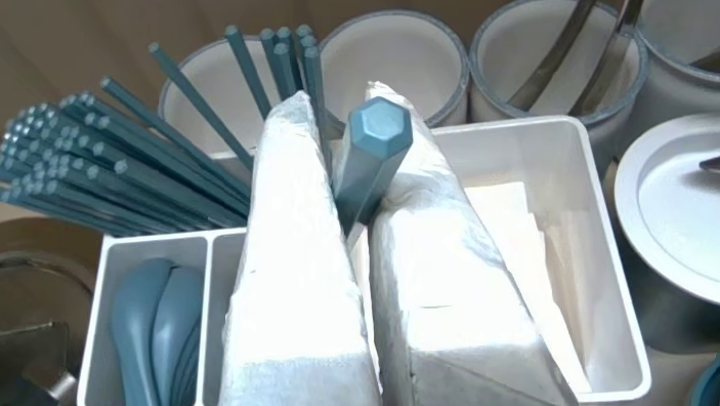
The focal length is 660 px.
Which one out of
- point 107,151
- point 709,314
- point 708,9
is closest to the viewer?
point 107,151

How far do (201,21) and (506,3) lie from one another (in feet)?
0.717

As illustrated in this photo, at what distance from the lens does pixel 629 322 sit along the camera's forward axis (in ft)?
1.074

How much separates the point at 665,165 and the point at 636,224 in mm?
50

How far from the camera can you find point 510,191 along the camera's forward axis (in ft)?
1.376

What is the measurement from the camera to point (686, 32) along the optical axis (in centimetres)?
43.2

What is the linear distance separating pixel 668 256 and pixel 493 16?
18.7 centimetres

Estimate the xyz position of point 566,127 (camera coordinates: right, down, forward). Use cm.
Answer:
(11.7, -4.4, 38.7)

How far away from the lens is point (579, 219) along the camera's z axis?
37.9 centimetres

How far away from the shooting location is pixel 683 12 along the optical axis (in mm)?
436

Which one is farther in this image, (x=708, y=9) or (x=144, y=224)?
(x=708, y=9)

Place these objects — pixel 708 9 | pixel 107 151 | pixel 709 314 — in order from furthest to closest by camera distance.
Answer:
pixel 708 9
pixel 709 314
pixel 107 151

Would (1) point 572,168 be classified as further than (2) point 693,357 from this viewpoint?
No

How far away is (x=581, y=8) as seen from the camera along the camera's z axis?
1.409 feet

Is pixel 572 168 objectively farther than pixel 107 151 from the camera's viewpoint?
Yes

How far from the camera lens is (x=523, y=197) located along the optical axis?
41.6cm

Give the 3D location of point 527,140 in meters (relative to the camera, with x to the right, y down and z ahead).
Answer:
(0.098, -0.037, 0.398)

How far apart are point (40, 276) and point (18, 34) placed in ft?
0.665

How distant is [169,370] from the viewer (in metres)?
0.353

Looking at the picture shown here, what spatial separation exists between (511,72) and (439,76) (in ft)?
0.166

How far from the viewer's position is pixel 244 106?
0.484m

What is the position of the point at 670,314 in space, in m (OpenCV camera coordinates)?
(0.171, 0.061, 0.392)

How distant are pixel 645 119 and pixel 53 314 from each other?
1.498ft
